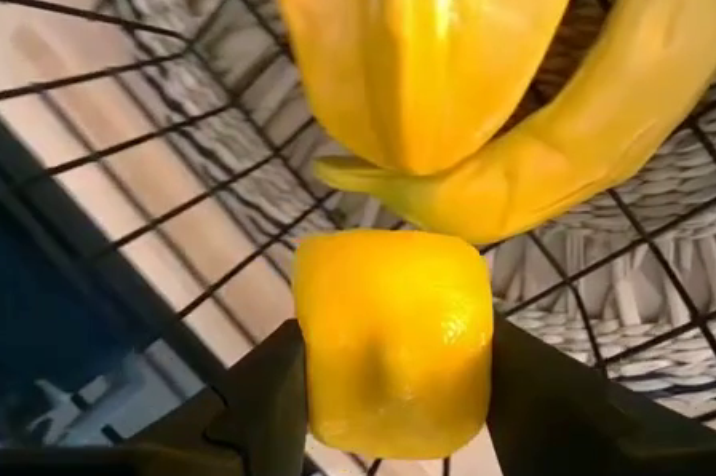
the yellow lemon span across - 0.033 m.
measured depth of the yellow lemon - 0.089 m.
